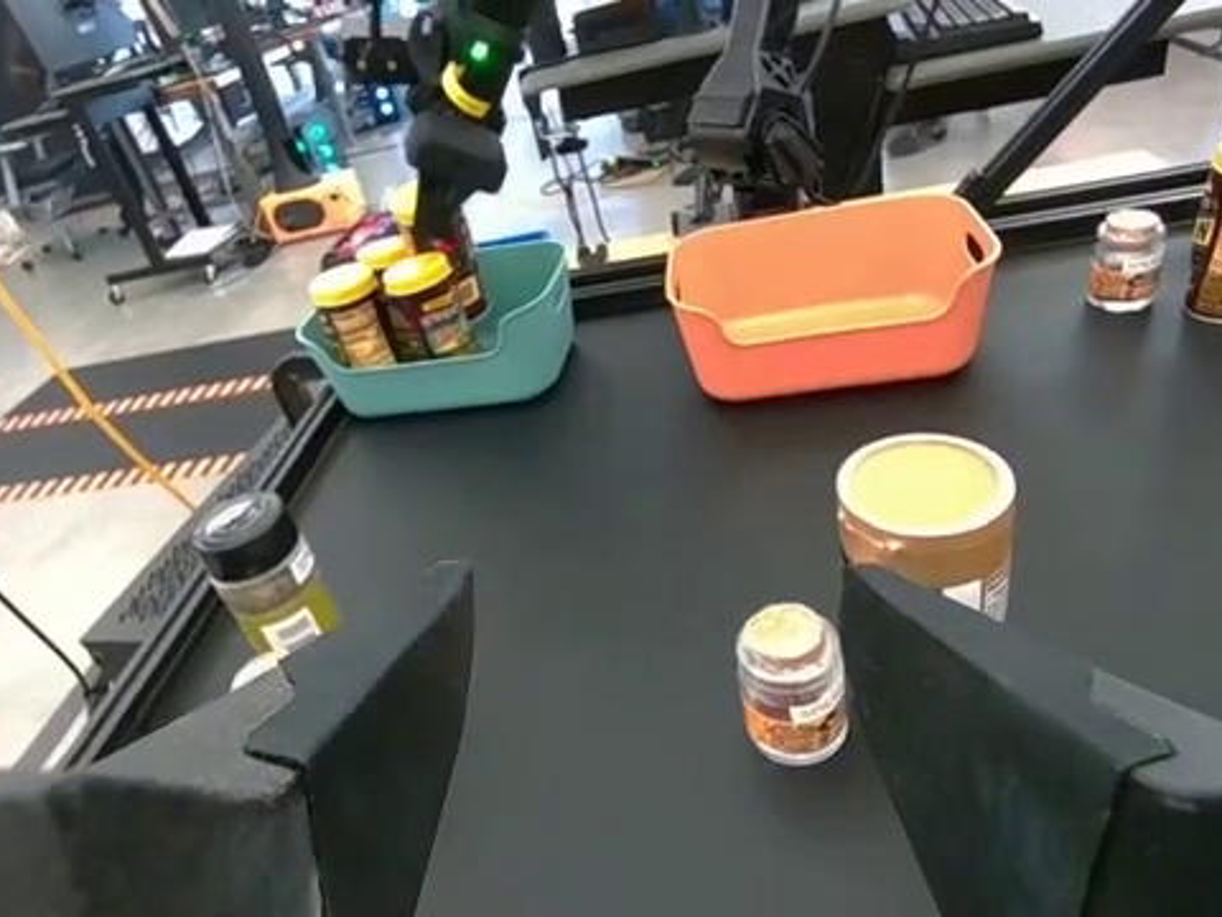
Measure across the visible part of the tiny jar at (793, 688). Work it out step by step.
Real span ≈ 6.5 cm
Endpoints: (781, 605), (804, 764)
Apparent span = √((804 - 781)² + (764 - 605)²) = 161 px
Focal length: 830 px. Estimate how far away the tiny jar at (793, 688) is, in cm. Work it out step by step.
Distance = focal length × real span / apparent span = 830 × 6.5 / 161 = 33.5 cm
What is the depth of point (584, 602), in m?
0.444
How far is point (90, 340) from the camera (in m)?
3.746
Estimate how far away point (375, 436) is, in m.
0.647
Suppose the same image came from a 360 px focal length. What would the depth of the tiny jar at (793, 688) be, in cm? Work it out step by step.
Distance = focal length × real span / apparent span = 360 × 6.5 / 161 = 14.5 cm
